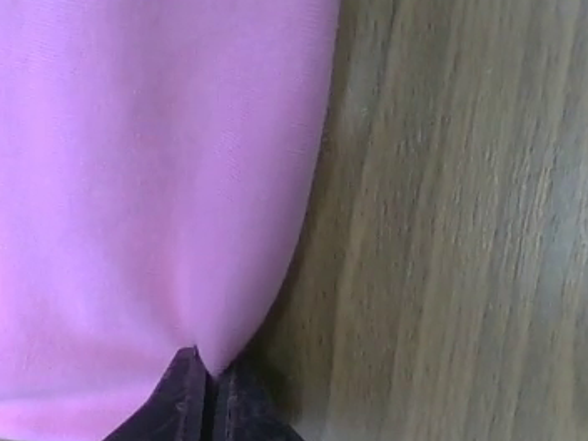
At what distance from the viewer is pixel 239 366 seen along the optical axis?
0.415ft

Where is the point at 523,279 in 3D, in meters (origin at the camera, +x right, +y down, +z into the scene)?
(0.047, 0.012, 0.136)

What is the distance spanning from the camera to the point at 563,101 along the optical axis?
128 mm

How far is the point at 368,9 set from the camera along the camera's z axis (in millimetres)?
130

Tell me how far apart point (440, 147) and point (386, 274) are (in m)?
0.028

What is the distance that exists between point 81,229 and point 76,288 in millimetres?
14

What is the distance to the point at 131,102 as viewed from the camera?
134 mm

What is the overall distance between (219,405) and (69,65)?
0.076 meters

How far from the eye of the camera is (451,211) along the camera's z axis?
0.444 ft

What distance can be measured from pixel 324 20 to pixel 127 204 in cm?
5.4

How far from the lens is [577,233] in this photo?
0.133m

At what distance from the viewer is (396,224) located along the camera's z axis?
138mm

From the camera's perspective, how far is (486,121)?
0.131 metres

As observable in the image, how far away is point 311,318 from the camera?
144mm

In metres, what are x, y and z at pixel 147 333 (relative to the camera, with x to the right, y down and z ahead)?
(-0.033, 0.025, 0.142)

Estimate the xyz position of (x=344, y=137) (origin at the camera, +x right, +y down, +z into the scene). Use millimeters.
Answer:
(10, -16, 135)

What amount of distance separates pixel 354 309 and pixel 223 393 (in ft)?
0.141

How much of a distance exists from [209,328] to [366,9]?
71 millimetres
